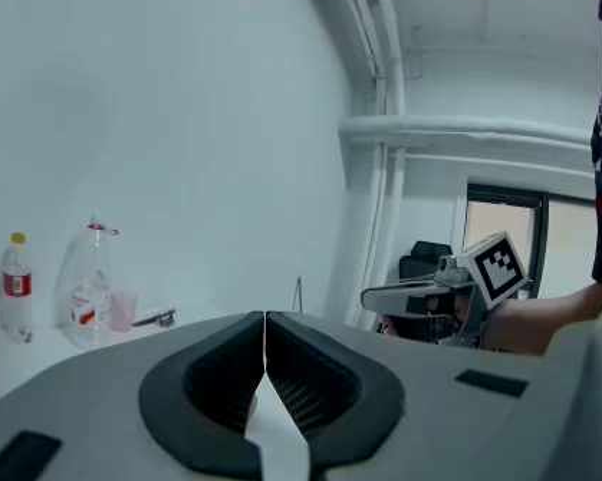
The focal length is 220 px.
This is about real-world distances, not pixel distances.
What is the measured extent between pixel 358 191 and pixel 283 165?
4.382ft

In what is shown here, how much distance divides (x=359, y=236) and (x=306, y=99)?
1431 millimetres

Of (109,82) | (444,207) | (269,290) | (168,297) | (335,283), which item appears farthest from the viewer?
(335,283)

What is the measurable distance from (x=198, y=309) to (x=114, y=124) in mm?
671

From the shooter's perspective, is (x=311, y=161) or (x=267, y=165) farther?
(x=311, y=161)

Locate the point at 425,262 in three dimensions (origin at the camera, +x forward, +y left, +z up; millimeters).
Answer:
(1827, -1088, -208)

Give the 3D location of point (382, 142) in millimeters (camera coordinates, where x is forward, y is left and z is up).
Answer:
(1862, -788, 881)

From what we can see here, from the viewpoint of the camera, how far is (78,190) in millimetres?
335

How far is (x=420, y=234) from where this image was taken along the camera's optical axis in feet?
6.38

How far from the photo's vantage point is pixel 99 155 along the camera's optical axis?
0.36 m

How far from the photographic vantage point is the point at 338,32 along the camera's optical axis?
152.4cm

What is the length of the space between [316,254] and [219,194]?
3.722 ft

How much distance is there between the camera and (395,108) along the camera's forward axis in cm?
158.5

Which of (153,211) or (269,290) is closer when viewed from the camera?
(153,211)

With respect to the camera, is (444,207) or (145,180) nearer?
(145,180)

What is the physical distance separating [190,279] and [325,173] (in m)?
1.29

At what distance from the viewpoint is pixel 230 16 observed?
55.2 cm

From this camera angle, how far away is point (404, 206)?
1998 millimetres

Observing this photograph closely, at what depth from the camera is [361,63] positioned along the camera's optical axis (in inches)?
76.91

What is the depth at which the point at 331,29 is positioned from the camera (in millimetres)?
1377

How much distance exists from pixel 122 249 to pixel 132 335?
0.789 ft

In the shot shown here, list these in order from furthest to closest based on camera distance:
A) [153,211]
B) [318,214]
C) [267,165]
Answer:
[318,214] > [267,165] > [153,211]

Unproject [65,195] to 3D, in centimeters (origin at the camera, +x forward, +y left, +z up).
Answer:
(31.1, 53.0, 8.0)
